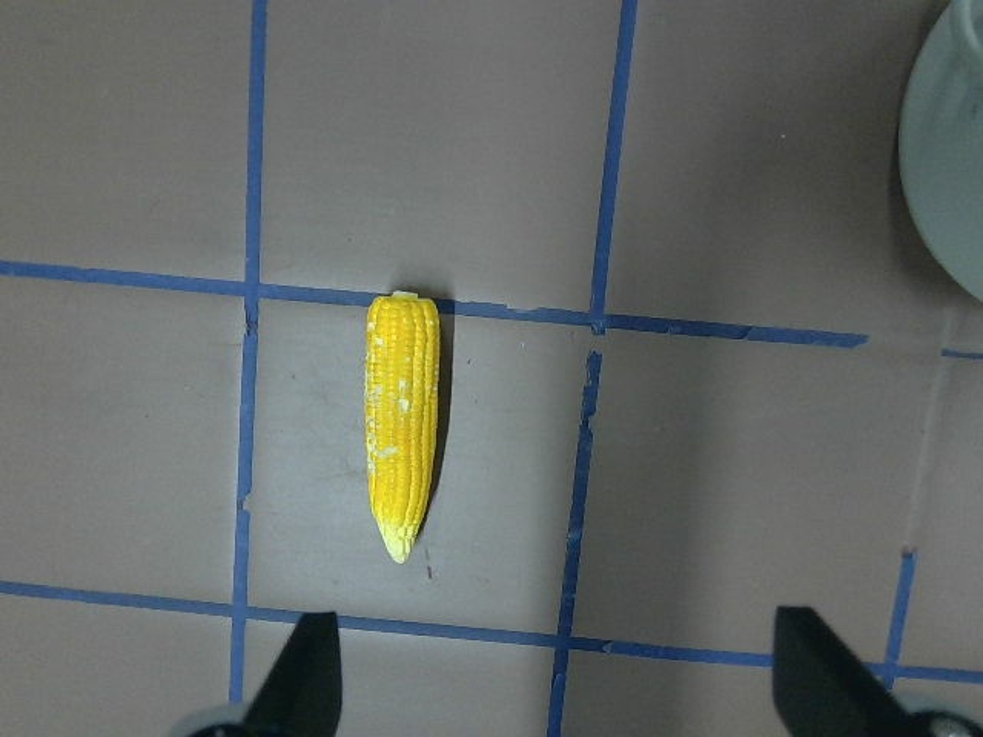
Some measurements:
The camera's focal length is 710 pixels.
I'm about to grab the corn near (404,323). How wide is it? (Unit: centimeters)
4.6 centimeters.

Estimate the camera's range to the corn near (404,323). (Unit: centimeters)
46.2 centimeters.

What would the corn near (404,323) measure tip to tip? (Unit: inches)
7.5 inches.

